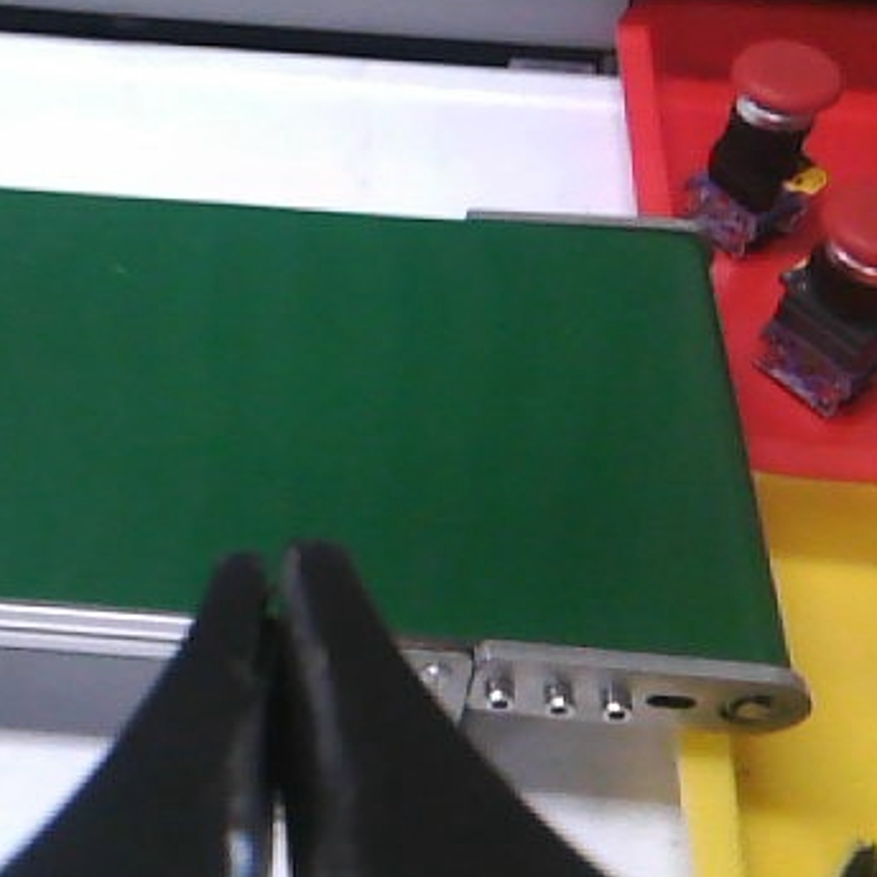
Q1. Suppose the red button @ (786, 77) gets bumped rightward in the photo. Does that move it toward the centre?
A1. no

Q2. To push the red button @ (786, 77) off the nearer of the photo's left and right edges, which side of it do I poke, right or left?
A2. left

